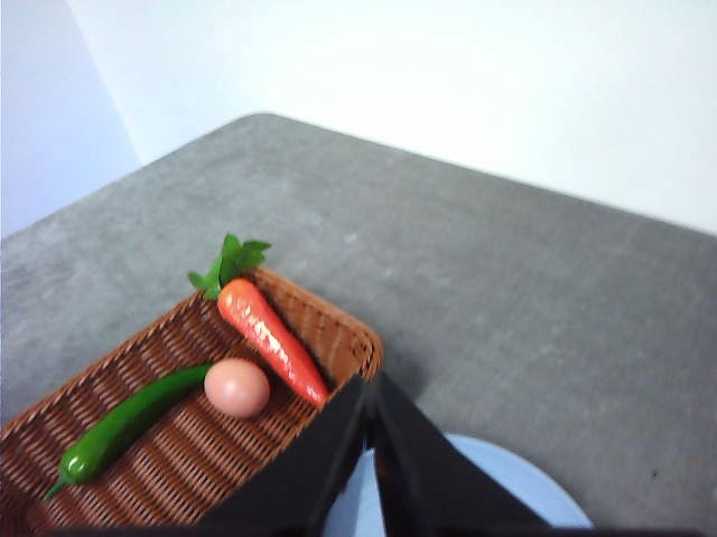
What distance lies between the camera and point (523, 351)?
449 millimetres

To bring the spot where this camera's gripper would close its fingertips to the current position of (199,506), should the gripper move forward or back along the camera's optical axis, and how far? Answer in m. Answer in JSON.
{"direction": "forward", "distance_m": 0.242}

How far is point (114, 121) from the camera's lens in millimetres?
1224

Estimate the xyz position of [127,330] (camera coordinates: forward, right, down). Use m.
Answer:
(0.539, -0.255, 0.068)

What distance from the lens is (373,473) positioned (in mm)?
364

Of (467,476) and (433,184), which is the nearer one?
(467,476)

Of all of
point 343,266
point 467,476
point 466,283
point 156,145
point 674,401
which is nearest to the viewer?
point 467,476

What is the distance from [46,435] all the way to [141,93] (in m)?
1.08

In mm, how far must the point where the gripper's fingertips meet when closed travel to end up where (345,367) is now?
302

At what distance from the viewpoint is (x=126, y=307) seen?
0.57m

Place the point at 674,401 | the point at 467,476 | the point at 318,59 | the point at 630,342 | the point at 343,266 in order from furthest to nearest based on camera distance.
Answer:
1. the point at 318,59
2. the point at 343,266
3. the point at 630,342
4. the point at 674,401
5. the point at 467,476

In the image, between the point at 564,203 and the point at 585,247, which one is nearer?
the point at 585,247

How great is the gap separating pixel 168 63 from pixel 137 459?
947 mm

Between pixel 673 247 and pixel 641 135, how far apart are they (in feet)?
0.40

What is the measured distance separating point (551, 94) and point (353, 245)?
0.28 meters

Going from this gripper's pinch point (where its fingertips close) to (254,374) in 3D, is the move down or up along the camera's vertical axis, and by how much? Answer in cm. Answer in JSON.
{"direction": "down", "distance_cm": 5.8}

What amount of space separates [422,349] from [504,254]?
0.16m

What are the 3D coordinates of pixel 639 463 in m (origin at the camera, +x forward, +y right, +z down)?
(0.359, 0.192, 0.140)

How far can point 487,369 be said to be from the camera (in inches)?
17.29

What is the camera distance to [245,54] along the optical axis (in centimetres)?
90.0

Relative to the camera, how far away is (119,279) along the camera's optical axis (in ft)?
2.01

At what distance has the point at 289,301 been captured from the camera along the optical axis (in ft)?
1.50

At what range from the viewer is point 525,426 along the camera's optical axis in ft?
1.29

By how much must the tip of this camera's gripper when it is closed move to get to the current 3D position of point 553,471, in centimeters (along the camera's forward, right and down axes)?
(24.0, 13.2, 11.7)

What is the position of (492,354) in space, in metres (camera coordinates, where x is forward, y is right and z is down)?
(0.452, 0.112, 0.078)

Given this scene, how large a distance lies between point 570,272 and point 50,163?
113.2cm

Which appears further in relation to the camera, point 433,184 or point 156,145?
point 156,145
